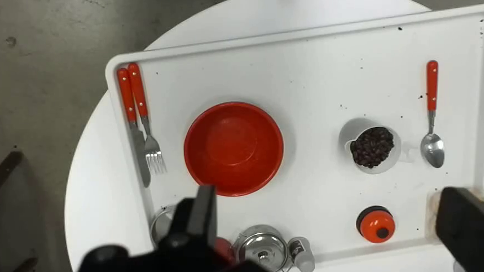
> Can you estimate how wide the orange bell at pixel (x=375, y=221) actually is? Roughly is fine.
3 in
